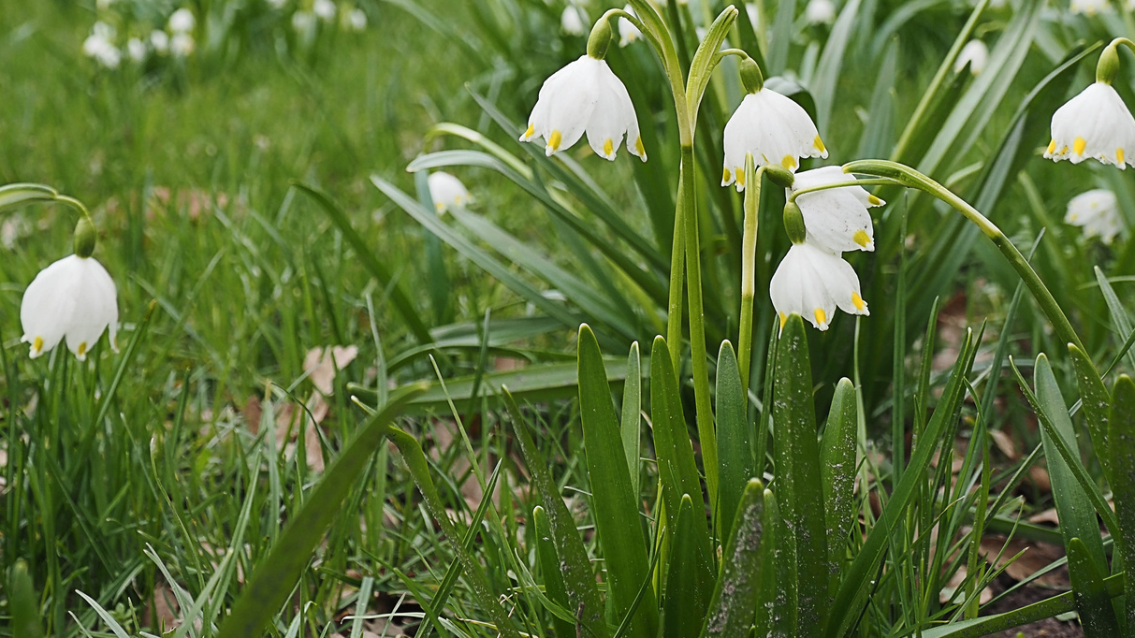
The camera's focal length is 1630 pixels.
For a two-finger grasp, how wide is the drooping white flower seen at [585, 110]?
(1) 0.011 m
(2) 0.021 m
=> 2
